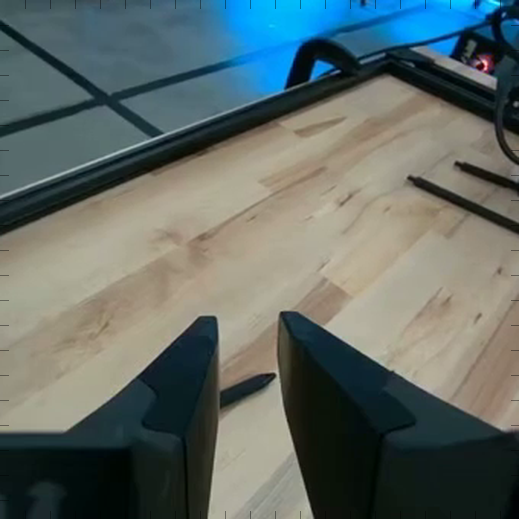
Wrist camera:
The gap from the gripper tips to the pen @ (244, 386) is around 231 mm.
